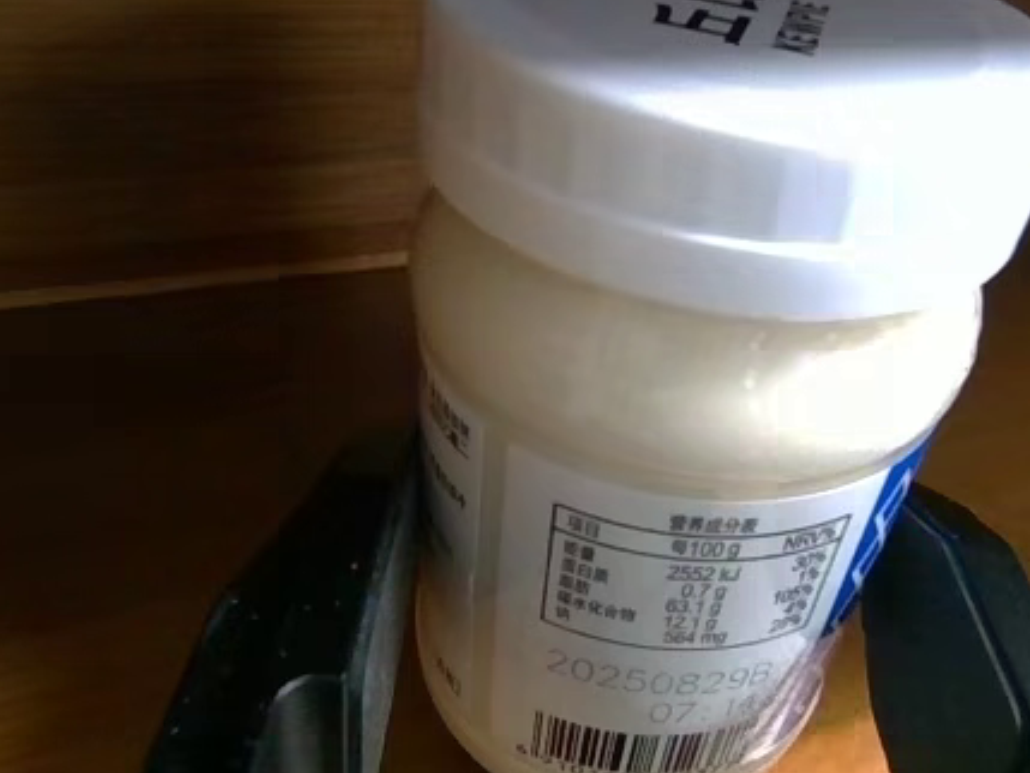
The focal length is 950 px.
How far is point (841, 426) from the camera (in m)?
0.07
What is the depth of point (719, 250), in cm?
6.2
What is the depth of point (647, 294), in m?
0.07
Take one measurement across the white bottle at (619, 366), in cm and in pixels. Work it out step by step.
Real size ≈ 4.5 cm
Edge pixels: (423, 356), (960, 384)
Apparent size = sqrt((960 - 423)^2 + (384 - 356)^2) = 538 px
